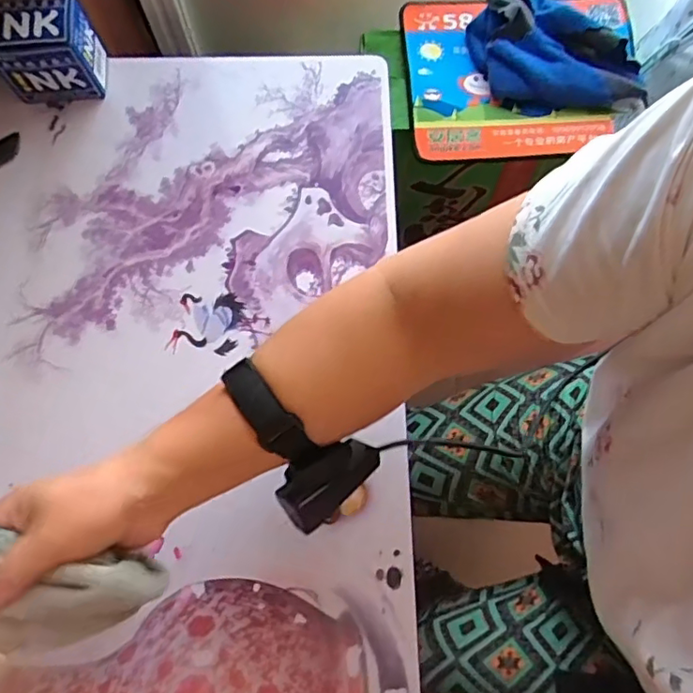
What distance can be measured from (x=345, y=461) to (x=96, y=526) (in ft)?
0.505

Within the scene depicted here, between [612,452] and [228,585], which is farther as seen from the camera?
[228,585]

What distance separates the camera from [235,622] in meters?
0.426

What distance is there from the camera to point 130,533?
1.120ft

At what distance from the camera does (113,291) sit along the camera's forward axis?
1.595 feet

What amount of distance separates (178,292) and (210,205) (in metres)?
0.082

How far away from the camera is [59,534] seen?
329 mm

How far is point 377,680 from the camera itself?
0.420 m

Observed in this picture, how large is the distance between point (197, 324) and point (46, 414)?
13.4 cm

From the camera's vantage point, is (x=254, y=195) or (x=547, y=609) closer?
(x=254, y=195)

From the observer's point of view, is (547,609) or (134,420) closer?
(134,420)

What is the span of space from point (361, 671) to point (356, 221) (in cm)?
35.2

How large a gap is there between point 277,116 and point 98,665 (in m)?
0.460

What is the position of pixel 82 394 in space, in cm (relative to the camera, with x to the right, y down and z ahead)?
(-21.0, 3.8, 46.7)

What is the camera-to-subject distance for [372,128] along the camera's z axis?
0.522 metres

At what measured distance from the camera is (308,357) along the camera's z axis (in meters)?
0.343

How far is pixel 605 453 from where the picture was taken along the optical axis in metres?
0.331

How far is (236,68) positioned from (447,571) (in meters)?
0.779

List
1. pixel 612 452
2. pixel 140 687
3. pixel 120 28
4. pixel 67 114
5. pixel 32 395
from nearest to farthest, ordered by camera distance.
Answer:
pixel 612 452 < pixel 140 687 < pixel 32 395 < pixel 67 114 < pixel 120 28

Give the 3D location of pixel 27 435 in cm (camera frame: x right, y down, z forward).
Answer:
(-24.8, 6.9, 45.8)

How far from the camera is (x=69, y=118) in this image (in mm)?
515

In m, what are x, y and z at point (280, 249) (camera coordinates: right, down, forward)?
(-0.057, -0.084, 0.498)

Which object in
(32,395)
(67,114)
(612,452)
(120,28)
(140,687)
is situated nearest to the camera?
(612,452)
